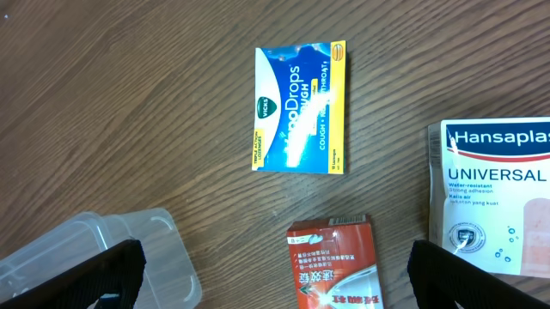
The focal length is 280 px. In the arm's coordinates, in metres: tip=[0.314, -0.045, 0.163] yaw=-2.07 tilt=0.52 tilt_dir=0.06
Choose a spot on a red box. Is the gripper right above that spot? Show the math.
Red box: pixel (331, 245)
Where the gripper would land: (326, 192)
Offset right in the picture ≈ 0.008 m
Offset up in the picture ≈ -0.039 m
Picture right, in the arm's axes = (cos(yaw), sin(yaw)) = (cos(-2.07), sin(-2.07)) = (-0.479, -0.878)
Picture up, in the arm's axes = (-sin(yaw), cos(yaw)) = (0.878, -0.479)
Move = offset right * picture right + offset up * picture up = 0.008 * (-0.479, -0.878) + (-0.039) * (0.878, -0.479) = (-0.038, 0.012) m
New position = tip + move = (0.314, -0.045) + (-0.038, 0.012) = (0.276, -0.033) m
Distance to move = sqrt((-0.038)^2 + 0.012^2) = 0.040 m
Lined up (within 0.02 m)? 0.040 >= 0.02, so no
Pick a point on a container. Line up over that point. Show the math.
Container: pixel (56, 257)
Where the gripper would land: (326, 192)
Offset right in the picture ≈ -0.355 m
Offset up in the picture ≈ -0.105 m
Picture right, in the arm's axes = (cos(yaw), sin(yaw)) = (cos(-2.07), sin(-2.07)) = (-0.479, -0.878)
Picture up, in the arm's axes = (-sin(yaw), cos(yaw)) = (0.878, -0.479)
Move = offset right * picture right + offset up * picture up = -0.355 * (-0.479, -0.878) + (-0.105) * (0.878, -0.479) = (0.078, 0.362) m
New position = tip + move = (0.314, -0.045) + (0.078, 0.362) = (0.392, 0.317) m
Distance to move = sqrt(0.078^2 + 0.362^2) = 0.370 m
Lined up to begin with (within 0.02 m)? 0.370 >= 0.02, so no
